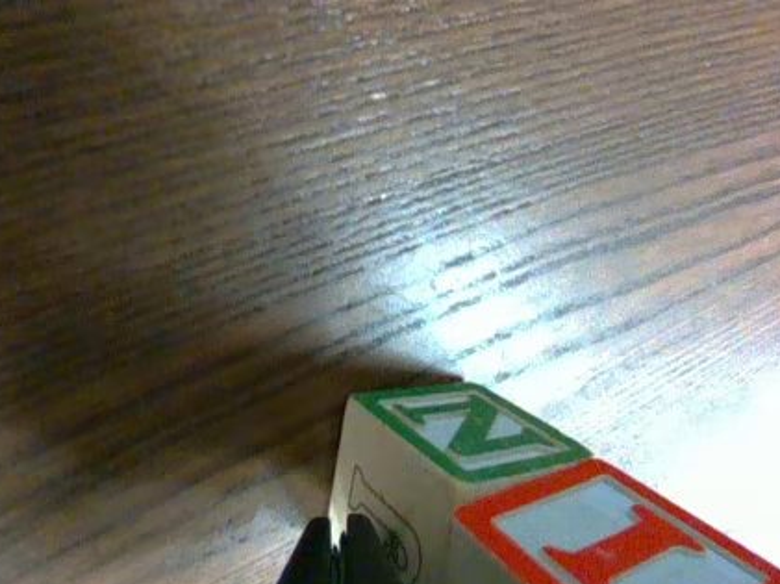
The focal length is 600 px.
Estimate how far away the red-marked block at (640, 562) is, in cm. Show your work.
Actual span ≈ 3.8 cm
Edges: (450, 564), (763, 561)
Span in pixels = √((763 − 450)² + (564 − 561)²) = 313 px
Distance = focal length × actual span / span in pixels = 600 × 3.8 / 313 = 7.3 cm
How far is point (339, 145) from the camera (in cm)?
9.0
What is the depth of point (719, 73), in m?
0.132
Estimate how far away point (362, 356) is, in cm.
10.4
